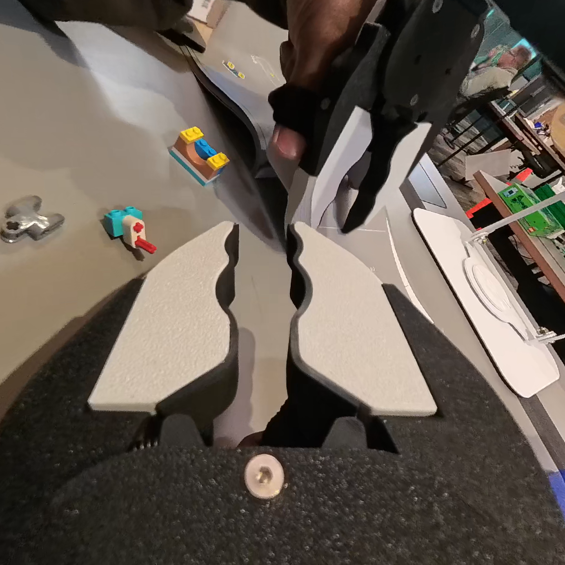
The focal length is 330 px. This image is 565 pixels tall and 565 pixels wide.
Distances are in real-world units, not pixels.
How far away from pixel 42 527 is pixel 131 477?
1.2 cm

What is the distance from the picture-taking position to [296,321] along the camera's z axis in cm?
8.4

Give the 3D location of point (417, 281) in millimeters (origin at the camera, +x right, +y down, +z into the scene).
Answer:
(131, -5, 335)

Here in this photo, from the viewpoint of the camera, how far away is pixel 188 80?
0.26m

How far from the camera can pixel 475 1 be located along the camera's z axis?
0.15 m

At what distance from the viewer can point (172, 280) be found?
0.09 metres

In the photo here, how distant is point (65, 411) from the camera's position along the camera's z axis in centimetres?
6.2

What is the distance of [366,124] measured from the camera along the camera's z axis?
16.8cm

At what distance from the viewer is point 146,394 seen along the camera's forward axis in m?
0.07

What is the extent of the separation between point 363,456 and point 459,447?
1.9 centimetres

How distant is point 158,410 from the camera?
65 mm

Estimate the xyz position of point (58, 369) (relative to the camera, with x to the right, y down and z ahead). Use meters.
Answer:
(-0.047, 0.018, 0.069)

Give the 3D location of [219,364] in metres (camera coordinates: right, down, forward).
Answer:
(-0.014, 0.017, 0.073)

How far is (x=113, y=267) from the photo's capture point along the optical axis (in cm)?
15.3

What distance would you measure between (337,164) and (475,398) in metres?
0.14

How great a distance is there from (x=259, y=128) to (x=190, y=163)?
0.07 metres

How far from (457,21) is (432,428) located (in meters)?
0.18
